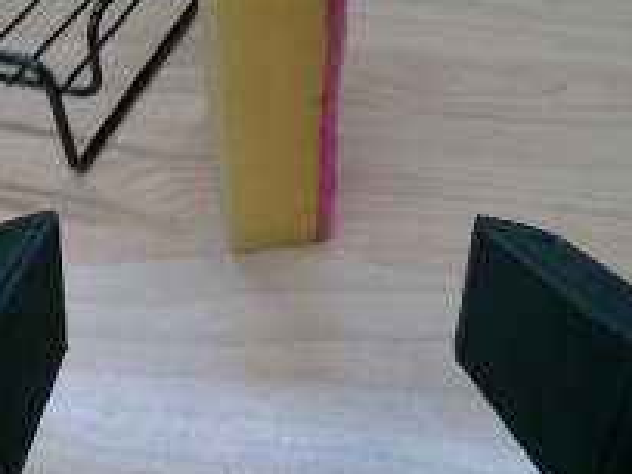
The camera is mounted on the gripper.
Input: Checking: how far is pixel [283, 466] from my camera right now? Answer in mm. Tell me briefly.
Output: In this image, the depth of pixel [283, 466] is roughly 157 mm.
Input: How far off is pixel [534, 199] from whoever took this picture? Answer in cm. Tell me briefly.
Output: From where the picture was taken, pixel [534, 199] is about 21.8 cm away.
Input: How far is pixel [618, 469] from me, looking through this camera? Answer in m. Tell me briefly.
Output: Seen from the camera, pixel [618, 469] lies at a depth of 0.078 m.
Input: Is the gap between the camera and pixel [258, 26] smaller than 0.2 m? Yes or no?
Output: Yes
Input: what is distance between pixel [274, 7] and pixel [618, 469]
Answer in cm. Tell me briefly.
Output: A string stretched from pixel [274, 7] to pixel [618, 469] would measure 10.4 cm.
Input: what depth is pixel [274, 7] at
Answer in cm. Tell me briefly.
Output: In this image, the depth of pixel [274, 7] is roughly 14.0 cm.
